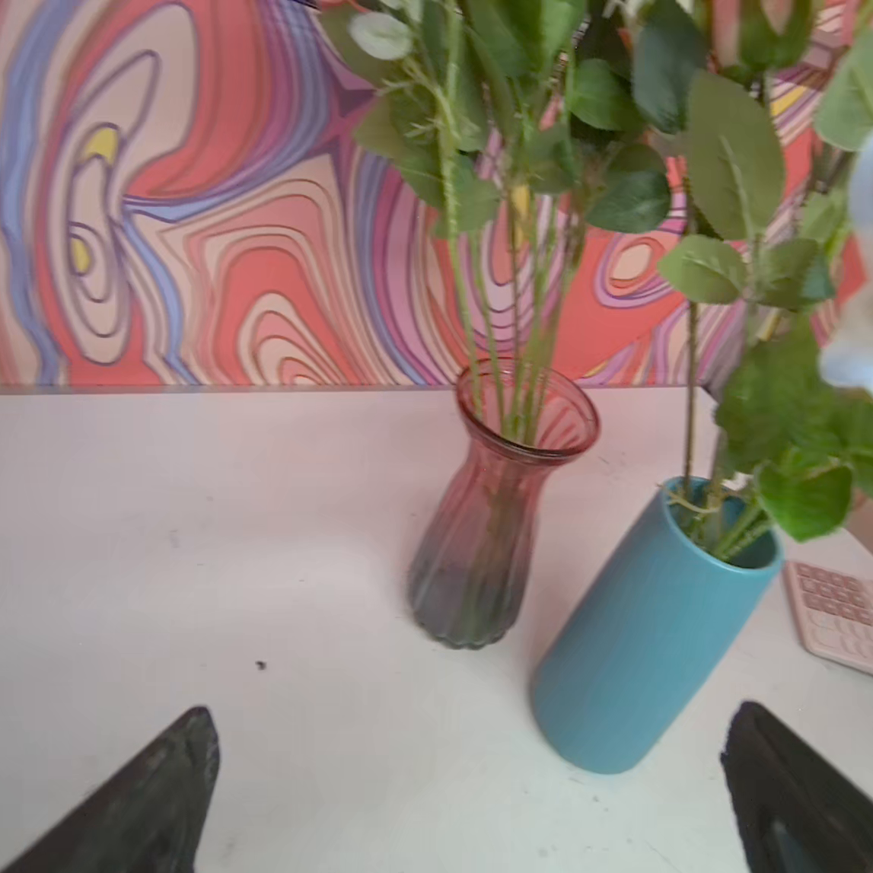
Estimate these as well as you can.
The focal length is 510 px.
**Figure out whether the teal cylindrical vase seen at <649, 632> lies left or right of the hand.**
Right

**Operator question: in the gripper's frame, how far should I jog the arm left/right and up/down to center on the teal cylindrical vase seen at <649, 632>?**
10.8 cm to the right, then 13.7 cm down

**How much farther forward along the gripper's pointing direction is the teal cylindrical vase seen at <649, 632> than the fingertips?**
About 16.0 cm

